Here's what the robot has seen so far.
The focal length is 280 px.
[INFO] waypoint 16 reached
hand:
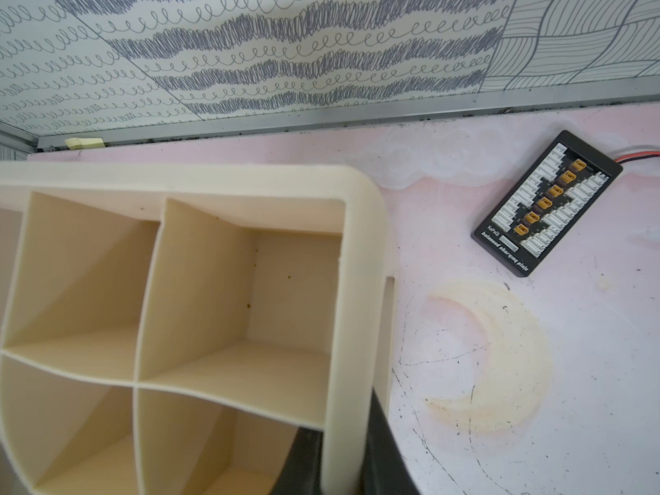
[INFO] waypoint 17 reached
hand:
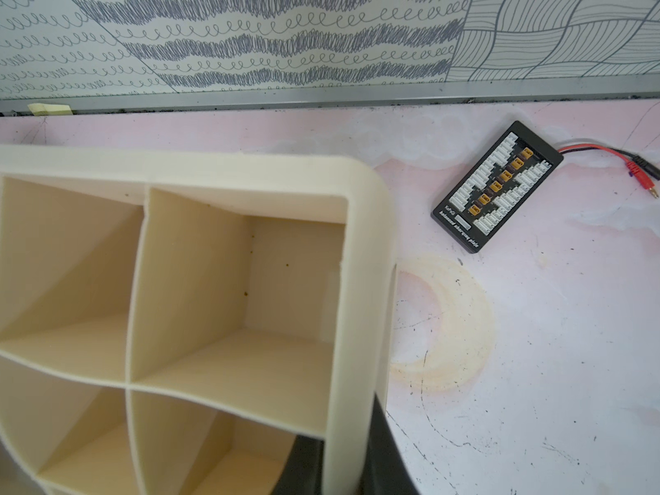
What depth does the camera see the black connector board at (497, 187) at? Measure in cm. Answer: The camera is 31.4 cm from the black connector board at (497, 187).
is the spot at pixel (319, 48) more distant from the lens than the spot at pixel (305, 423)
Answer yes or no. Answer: yes
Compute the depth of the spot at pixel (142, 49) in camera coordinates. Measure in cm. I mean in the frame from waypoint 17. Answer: It's 36.0 cm away.
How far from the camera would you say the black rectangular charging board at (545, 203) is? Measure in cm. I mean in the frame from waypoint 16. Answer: About 28.4 cm from the camera.
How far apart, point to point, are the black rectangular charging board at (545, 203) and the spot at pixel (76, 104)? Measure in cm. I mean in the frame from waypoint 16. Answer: Somewhere around 65.4 cm.
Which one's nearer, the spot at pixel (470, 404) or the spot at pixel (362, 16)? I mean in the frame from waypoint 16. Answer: The spot at pixel (362, 16) sits closer.
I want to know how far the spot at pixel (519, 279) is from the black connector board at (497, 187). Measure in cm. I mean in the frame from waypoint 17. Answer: Looks like 10.4 cm.
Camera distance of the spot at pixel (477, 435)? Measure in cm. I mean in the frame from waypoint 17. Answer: I'd estimate 31.5 cm.
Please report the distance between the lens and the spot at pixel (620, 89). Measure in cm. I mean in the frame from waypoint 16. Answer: The camera is 30.2 cm from the spot at pixel (620, 89).
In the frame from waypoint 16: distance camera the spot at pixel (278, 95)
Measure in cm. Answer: Estimated at 37.9 cm.
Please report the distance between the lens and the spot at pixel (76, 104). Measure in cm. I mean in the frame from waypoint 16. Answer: I'd say 43.4 cm.
